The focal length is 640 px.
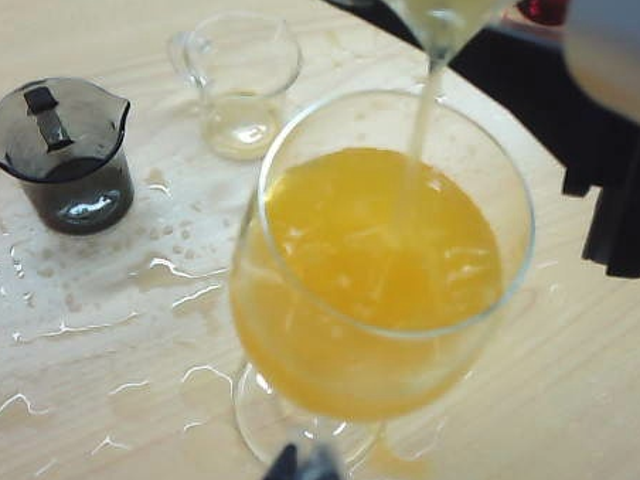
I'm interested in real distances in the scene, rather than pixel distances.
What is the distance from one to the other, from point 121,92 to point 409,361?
11.95 inches

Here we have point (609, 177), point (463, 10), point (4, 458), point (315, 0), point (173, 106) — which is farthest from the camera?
point (315, 0)

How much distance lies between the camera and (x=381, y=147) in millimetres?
172

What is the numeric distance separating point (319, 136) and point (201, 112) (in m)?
0.245

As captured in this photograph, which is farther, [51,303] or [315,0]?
[315,0]

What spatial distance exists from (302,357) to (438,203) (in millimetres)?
54

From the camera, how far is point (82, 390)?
0.314 meters

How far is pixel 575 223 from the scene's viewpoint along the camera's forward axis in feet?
1.266

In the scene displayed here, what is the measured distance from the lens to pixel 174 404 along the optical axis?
1.034 feet

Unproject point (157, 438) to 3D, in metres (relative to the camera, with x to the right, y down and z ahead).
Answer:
(-0.074, 0.091, 0.308)

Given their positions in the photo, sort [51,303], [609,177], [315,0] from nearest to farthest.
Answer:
[609,177]
[51,303]
[315,0]

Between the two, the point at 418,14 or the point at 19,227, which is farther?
the point at 19,227

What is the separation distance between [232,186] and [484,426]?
0.619 feet

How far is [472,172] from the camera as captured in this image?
0.539 ft

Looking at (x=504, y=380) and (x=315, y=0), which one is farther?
(x=315, y=0)

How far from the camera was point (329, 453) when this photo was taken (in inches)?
12.26

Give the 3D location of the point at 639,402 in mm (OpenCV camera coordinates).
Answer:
(172, 88, 340)

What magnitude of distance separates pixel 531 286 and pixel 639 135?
23.1cm

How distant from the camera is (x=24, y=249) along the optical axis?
341 mm

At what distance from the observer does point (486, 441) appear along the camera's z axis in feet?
1.058

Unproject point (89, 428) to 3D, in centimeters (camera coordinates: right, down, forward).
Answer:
(-10.4, 8.6, 30.7)

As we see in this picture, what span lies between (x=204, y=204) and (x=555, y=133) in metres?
0.247

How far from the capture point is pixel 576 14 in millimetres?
69
